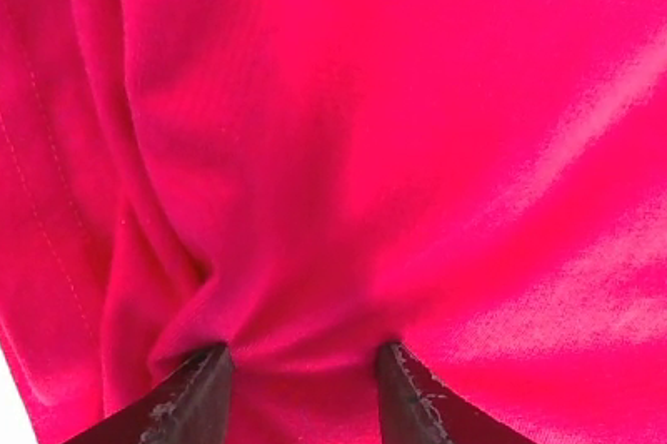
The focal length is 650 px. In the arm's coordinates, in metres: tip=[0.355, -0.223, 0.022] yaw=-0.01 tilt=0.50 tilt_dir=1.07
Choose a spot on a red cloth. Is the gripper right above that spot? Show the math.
Red cloth: pixel (501, 122)
Where the gripper would land: (296, 354)
Error right in the image ≈ 0.035 m
Error up in the image ≈ 0.053 m
Image right, in the arm's axes = (cos(yaw), sin(yaw)) = (cos(-0.01), sin(-0.01)) = (1.000, -0.010)
Image up, in the arm's axes = (-sin(yaw), cos(yaw)) = (0.010, 1.000)
Move = error right × image right + error up × image up = 0.035 × (1.000, -0.010) + 0.053 × (0.010, 1.000) = (0.036, 0.053) m
New position = tip + move = (0.355, -0.223) + (0.036, 0.053) = (0.391, -0.170) m
Length of the move = √(0.036² + 0.053²) = 0.064 m
Lined up (within 0.02 m)? 0.064 ≥ 0.02, so no
